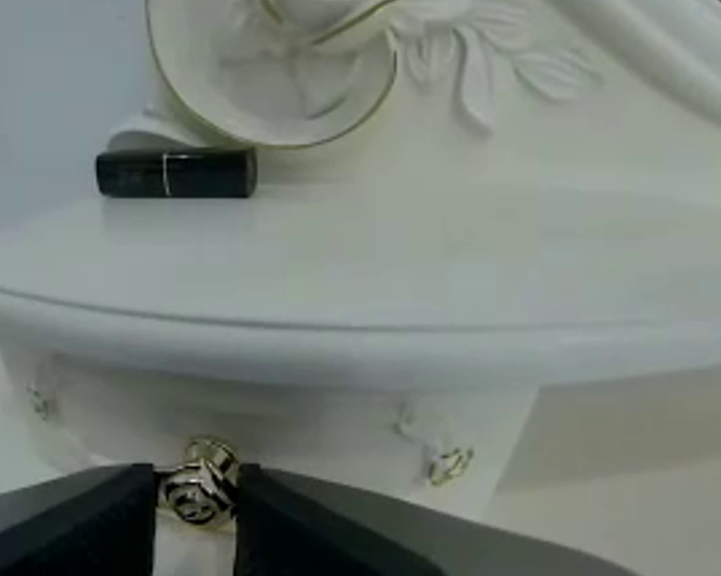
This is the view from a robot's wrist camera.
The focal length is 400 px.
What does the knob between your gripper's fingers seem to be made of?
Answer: Shiny metal
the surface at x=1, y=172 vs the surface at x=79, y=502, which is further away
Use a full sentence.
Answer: Between the surface at x=1, y=172 and the surface at x=79, y=502, the one lying at greater depth is the surface at x=1, y=172.
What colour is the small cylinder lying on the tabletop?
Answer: Black
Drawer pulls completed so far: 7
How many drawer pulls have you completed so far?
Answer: I have completed 7 drawer pulls so far.
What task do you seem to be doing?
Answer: I seem to be gripping a drawer's knob, probably to open or close the drawer.
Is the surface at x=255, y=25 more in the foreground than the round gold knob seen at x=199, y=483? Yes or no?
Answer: no
